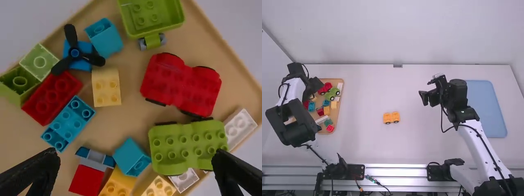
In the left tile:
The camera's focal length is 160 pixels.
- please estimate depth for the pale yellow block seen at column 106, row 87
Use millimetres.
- approximately 187 millimetres
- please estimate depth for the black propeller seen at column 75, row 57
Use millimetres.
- approximately 178 millimetres
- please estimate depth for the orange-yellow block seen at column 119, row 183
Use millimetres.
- approximately 192 millimetres
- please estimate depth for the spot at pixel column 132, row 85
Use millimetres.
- approximately 212 millimetres
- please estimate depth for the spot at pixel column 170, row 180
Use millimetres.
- approximately 207 millimetres
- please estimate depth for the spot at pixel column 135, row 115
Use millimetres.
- approximately 213 millimetres
